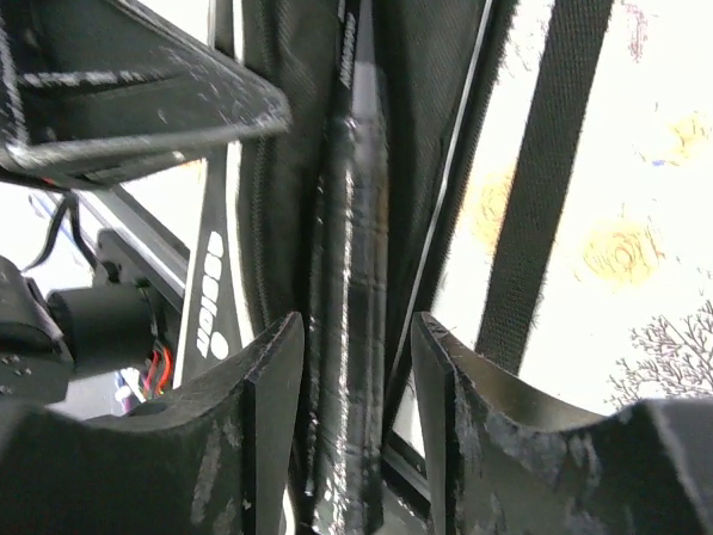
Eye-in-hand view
Q1. Distance from camera to pixel (79, 379): does it exceed 20 inches? Return a boolean.
A1. False

Q2. the depth at pixel (118, 106)? Use inches. Number only.
A2. 5.7

Q3. how far is it pixel (118, 106) to pixel (22, 376)
Use inches. Number only.
A3. 7.6

Q4. What depth does the camera see pixel (295, 128) at? Use inches. Number only.
A4. 6.5

Q5. Which would the camera see as farther away: pixel (615, 467) or pixel (22, 376)?
A5. pixel (22, 376)

Q6. Camera-to-pixel (698, 257) range? Use inches. Number only.
A6. 5.4

Q7. Pixel (295, 128) to pixel (698, 257), how far? Use inches. Number only.
A7. 5.3

